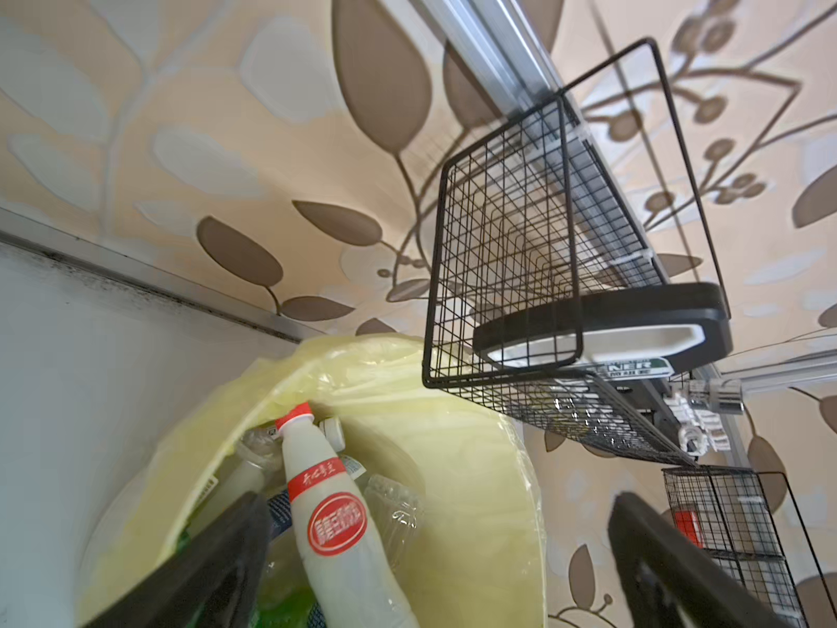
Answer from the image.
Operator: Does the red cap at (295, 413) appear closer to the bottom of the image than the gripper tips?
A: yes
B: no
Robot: B
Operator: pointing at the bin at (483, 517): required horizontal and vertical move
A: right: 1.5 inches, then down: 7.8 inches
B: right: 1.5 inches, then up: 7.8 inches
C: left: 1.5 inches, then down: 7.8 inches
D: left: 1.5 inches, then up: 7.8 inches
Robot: A
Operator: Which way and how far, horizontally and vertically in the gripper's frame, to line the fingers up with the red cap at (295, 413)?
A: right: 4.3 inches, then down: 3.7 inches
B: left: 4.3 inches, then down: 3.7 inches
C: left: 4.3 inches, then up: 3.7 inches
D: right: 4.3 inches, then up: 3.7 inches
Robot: B
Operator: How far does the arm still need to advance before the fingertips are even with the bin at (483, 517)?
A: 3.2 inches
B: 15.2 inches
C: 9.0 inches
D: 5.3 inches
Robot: D
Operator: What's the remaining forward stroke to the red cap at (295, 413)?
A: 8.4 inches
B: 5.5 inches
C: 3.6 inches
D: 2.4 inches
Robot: B
